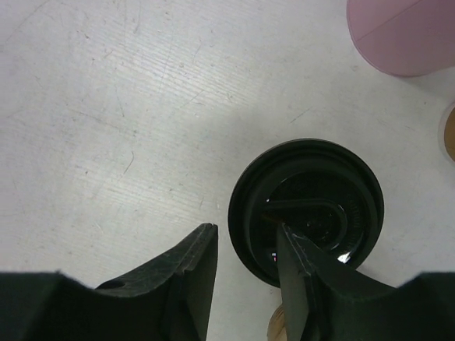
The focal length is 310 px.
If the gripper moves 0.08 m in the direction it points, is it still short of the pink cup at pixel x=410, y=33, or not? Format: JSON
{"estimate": true}

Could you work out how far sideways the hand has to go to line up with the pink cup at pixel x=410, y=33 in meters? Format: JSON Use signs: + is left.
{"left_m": -0.102}

